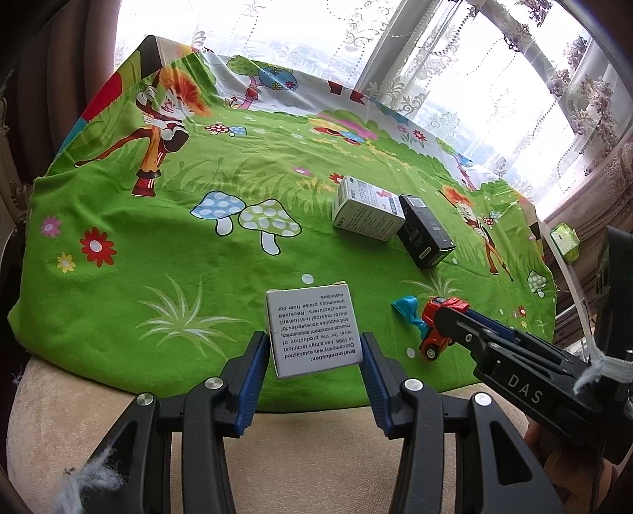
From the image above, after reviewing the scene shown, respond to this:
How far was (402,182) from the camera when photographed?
38.4 cm

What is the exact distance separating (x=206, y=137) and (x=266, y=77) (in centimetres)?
27.9

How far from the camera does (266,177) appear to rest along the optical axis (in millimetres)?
256

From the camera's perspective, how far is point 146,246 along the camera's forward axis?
16.0 centimetres

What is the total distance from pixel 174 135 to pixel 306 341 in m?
0.310

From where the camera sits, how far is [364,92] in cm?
50.0

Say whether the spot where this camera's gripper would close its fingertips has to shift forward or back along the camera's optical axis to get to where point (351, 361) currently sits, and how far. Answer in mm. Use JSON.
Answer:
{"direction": "back", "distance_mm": 25}

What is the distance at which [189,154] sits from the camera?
0.240m

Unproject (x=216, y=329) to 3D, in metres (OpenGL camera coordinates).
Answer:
(-0.064, -0.037, -0.152)

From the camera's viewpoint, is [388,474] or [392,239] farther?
[392,239]

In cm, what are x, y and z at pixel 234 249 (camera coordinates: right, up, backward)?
(-6.1, 1.9, -18.5)

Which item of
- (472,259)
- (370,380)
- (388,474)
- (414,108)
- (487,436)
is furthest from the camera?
(414,108)

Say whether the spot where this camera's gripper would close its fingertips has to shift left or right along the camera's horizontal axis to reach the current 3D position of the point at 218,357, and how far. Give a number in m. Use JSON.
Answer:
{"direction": "left", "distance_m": 0.059}

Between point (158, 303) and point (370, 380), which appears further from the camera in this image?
point (158, 303)

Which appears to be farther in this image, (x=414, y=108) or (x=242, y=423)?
(x=414, y=108)

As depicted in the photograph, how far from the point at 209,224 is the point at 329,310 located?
13.1 centimetres

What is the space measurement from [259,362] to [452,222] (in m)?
0.414

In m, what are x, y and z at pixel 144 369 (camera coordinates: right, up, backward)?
(-0.103, -0.060, -0.116)

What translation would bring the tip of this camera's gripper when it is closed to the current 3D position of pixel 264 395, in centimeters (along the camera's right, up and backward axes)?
(-2.9, -4.1, -0.7)

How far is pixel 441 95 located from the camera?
0.471 metres

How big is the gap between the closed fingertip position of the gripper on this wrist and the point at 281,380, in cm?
4.2

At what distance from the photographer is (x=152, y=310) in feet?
0.461

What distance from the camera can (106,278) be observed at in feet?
0.435

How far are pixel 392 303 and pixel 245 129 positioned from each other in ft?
1.031

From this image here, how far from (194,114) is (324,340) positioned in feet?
1.263

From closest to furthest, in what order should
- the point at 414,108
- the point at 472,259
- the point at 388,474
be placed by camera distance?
the point at 388,474 < the point at 472,259 < the point at 414,108

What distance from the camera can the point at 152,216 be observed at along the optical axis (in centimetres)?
16.8
